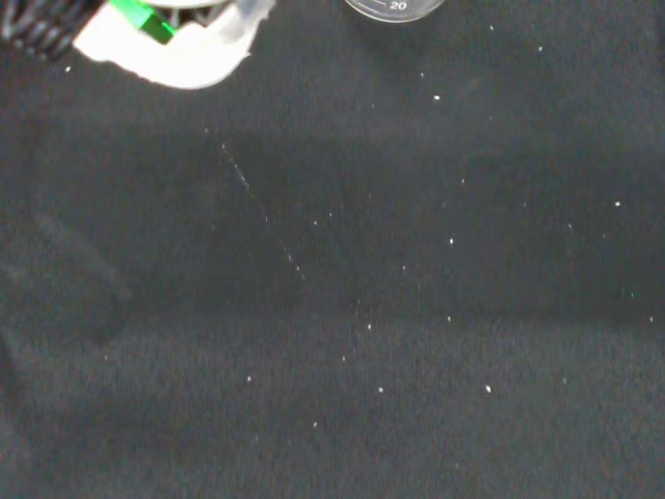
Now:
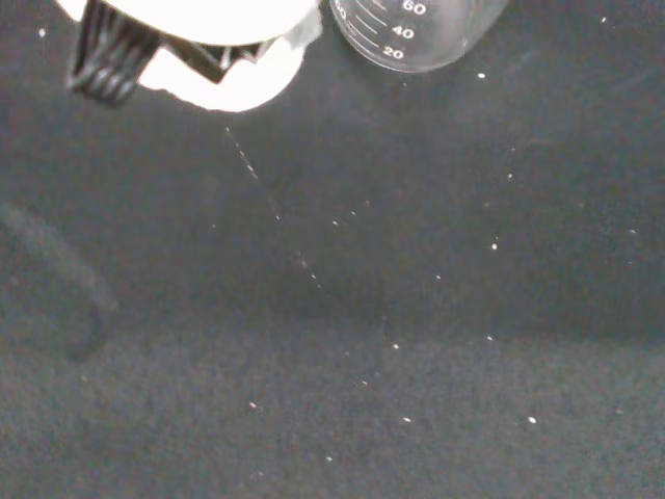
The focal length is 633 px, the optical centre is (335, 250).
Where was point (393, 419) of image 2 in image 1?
[369, 389]
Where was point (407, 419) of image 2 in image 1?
[381, 389]
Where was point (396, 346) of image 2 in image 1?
[370, 327]
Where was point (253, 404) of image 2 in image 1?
[249, 378]
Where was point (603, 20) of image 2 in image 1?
[540, 49]
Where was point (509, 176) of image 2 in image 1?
[462, 181]
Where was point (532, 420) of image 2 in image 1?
[488, 389]
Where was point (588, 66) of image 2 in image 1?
[528, 88]
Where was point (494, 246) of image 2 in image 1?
[451, 241]
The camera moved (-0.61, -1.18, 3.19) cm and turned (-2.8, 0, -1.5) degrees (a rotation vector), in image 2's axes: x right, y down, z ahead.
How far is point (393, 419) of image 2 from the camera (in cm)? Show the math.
In image 1: (369, 389)
Lens distortion: small
With the camera's turn undone = (369, 389) rotated by (2.8, 0, 1.5) degrees = (365, 358)
Disparity in y = 358 - 419 = -61 px
Pixels from centre = 358 - 250 = 108 px
Depth = (focal length * move down - pixels from centre * move ahead) / disparity = (633 * (-1.18) - 108 * 3.19) / (-61) = (-746.94 - 344.52) / (-61) = -1091.46 / (-61) = 17.9 cm
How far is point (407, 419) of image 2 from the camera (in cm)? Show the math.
In image 1: (381, 389)
Lens distortion: small
With the camera's turn undone = (381, 389) rotated by (2.8, 0, 1.5) degrees = (377, 358)
Disparity in y = 358 - 419 = -61 px
Pixels from centre = 358 - 250 = 108 px
Depth = (focal length * move down - pixels from centre * move ahead) / disparity = (633 * (-1.18) - 108 * 3.19) / (-61) = (-746.94 - 344.52) / (-61) = -1091.46 / (-61) = 17.9 cm
